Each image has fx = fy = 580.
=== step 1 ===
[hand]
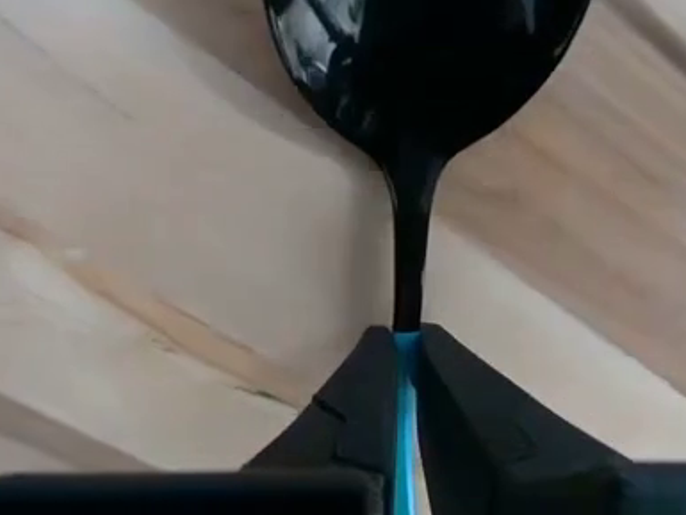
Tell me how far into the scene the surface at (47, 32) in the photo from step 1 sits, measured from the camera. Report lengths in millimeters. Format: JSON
{"value_mm": 92}
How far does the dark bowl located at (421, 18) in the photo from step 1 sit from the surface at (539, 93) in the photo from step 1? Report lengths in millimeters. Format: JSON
{"value_mm": 26}
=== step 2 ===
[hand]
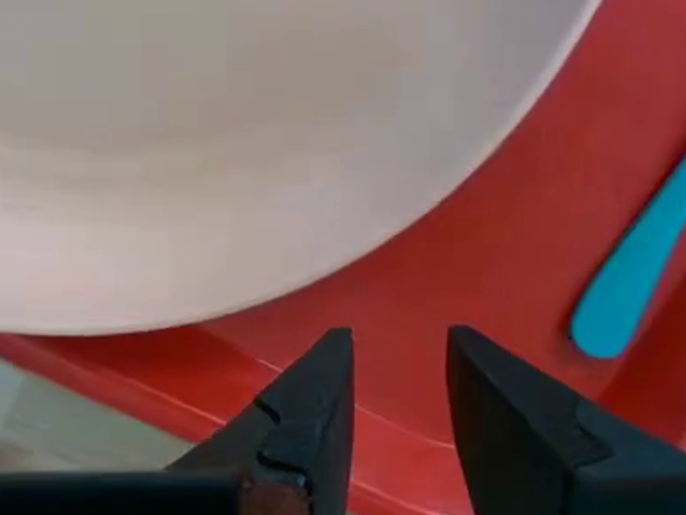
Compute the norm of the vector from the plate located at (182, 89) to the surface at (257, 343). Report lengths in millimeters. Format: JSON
{"value_mm": 76}
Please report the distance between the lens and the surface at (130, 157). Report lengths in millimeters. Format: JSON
{"value_mm": 159}
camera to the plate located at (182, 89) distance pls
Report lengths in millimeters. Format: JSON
{"value_mm": 155}
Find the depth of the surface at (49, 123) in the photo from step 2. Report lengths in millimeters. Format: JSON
{"value_mm": 155}
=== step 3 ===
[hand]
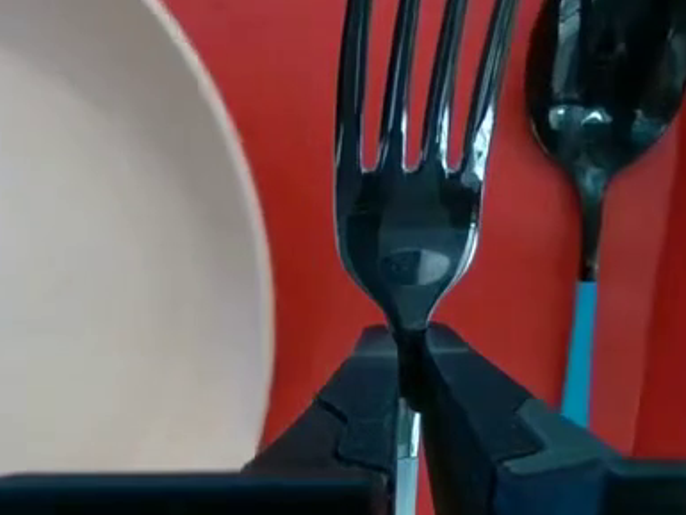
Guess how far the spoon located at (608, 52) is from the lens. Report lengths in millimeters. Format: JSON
{"value_mm": 146}
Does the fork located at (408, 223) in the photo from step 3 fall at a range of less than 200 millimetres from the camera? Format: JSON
{"value": true}
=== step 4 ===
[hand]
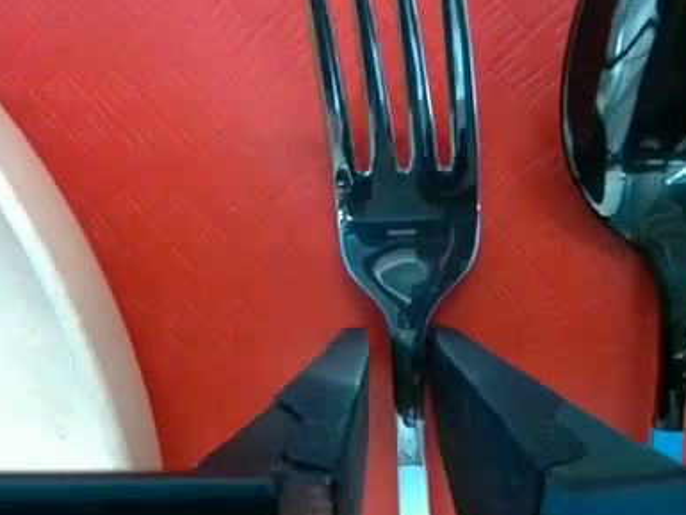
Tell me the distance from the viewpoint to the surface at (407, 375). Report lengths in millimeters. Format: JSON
{"value_mm": 104}
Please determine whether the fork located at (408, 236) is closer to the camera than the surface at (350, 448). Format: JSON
{"value": false}
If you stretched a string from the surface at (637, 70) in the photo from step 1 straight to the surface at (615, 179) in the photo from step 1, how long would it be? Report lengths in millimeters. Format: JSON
{"value_mm": 19}
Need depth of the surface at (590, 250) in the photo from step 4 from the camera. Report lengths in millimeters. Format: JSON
{"value_mm": 100}
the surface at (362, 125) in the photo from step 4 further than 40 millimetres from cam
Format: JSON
{"value": true}
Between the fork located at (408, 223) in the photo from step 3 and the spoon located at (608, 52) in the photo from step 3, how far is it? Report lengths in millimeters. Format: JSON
{"value_mm": 84}
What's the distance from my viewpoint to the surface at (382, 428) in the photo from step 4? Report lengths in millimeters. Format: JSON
{"value_mm": 114}
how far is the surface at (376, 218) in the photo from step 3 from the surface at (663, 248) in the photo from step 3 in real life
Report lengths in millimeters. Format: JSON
{"value_mm": 108}
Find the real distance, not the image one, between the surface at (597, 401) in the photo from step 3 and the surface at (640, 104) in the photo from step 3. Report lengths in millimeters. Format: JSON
{"value_mm": 89}
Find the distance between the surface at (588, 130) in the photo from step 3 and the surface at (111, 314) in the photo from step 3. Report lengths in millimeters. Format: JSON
{"value_mm": 157}
